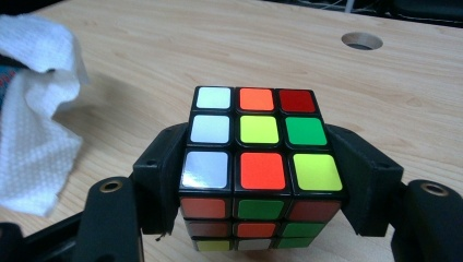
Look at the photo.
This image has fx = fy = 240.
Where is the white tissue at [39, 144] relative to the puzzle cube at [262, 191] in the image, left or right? Left
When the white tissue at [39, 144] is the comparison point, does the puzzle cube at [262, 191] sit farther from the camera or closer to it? Closer
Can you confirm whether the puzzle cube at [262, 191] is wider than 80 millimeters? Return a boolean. False
